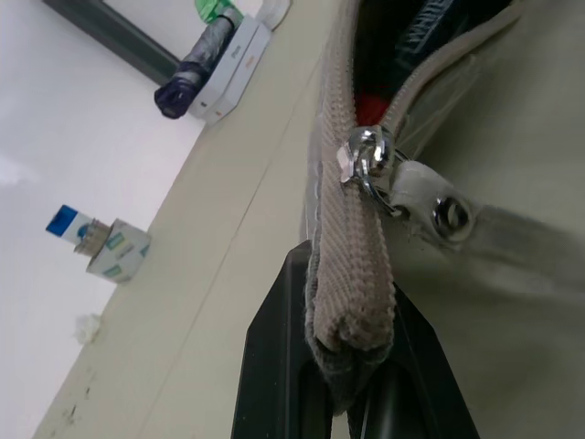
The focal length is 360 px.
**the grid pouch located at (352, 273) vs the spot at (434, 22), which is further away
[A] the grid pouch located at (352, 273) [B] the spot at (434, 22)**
B

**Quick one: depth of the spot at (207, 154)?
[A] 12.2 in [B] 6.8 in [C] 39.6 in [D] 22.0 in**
D

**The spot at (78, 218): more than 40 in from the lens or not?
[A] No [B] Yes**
A

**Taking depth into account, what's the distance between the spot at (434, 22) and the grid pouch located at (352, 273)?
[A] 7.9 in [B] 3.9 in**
B

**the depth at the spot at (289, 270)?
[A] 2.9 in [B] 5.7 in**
A

